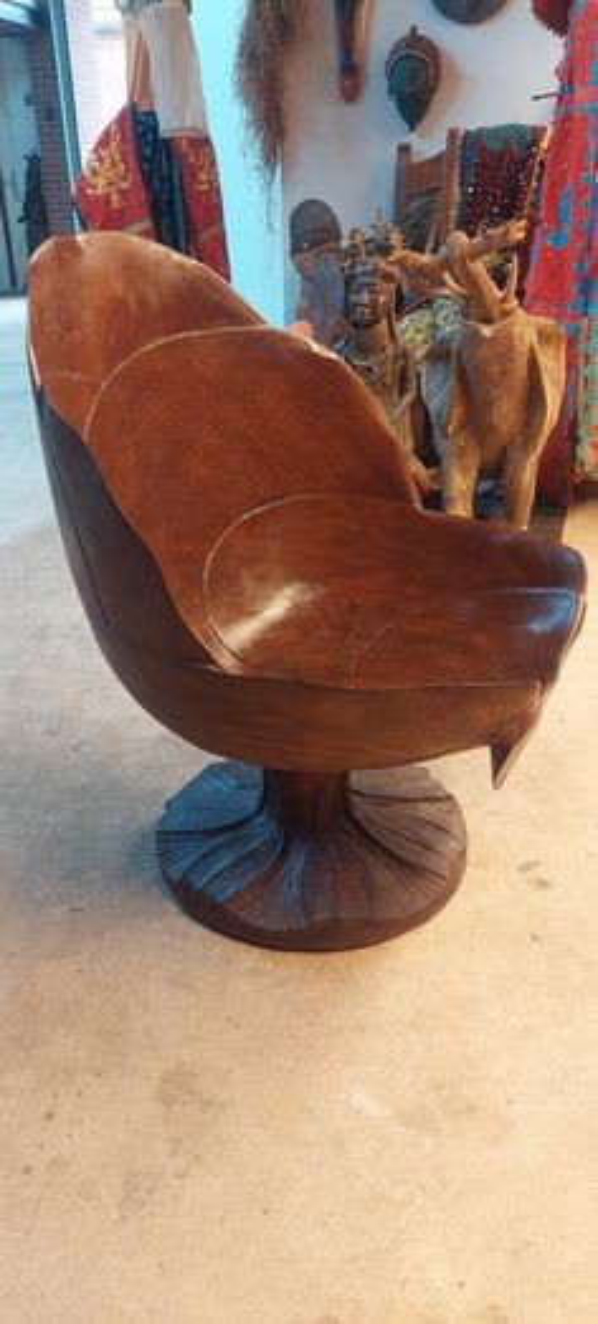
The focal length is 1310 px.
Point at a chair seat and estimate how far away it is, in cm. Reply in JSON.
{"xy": [391, 598], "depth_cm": 163.7}
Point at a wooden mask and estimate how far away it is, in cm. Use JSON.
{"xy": [414, 77], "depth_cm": 328.6}
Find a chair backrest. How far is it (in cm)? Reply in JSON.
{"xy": [183, 421], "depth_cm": 161.0}
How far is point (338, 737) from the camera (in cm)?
136.7
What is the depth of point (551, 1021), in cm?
146.5
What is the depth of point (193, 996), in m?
1.489
